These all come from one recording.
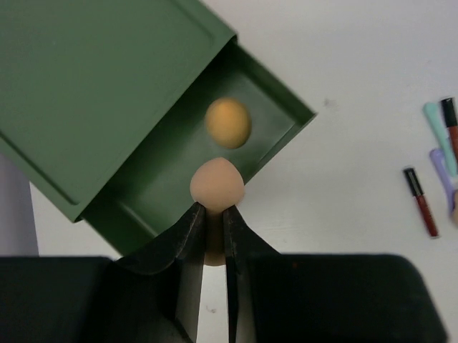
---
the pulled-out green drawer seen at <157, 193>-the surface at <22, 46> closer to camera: the surface at <22, 46>
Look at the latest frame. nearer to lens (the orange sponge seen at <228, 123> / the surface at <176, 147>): the orange sponge seen at <228, 123>
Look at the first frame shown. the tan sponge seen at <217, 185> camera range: 14 centimetres
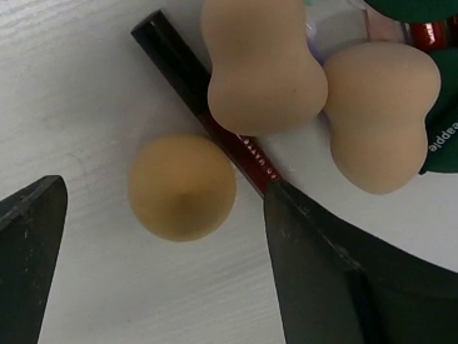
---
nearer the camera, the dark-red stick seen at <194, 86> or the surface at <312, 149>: the dark-red stick seen at <194, 86>
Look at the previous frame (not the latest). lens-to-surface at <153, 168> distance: 27 centimetres
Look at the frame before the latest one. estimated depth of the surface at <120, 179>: 28 centimetres
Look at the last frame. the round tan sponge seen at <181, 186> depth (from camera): 17 centimetres
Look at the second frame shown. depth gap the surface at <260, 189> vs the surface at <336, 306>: 11 centimetres
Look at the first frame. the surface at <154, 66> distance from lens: 20 centimetres
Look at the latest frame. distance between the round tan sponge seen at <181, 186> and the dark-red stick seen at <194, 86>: 4 centimetres
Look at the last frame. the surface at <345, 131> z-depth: 17 centimetres
